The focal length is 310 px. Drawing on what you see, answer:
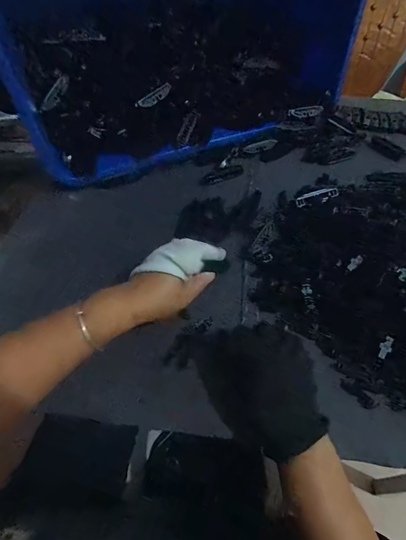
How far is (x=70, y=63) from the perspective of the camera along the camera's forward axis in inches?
21.90

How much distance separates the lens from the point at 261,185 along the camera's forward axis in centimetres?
56.3

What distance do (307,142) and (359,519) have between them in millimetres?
590

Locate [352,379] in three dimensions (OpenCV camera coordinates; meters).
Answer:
(0.167, 0.122, 0.351)

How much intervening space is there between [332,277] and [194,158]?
13.43 inches

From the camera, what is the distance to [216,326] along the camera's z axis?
1.295ft

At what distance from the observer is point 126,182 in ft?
1.851

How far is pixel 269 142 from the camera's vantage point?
2.029 feet

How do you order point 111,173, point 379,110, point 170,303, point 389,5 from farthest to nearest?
point 389,5, point 379,110, point 111,173, point 170,303

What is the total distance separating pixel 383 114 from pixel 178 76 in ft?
1.500

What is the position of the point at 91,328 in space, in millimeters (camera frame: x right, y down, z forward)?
(-113, 58, 316)

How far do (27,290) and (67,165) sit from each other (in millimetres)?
226

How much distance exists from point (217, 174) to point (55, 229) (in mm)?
298

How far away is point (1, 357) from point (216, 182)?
43.0 cm

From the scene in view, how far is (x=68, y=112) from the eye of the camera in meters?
0.563

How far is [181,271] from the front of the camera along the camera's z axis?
34.0 cm

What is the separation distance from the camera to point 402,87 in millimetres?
1307

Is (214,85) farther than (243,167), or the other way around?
(214,85)

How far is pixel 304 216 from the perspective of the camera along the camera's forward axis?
0.496 m

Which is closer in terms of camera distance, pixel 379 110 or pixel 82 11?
pixel 82 11

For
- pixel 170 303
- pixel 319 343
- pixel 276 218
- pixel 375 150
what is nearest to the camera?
pixel 170 303

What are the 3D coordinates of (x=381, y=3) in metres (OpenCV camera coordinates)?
(0.650, -0.971, 1.145)

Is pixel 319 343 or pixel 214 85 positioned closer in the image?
pixel 319 343
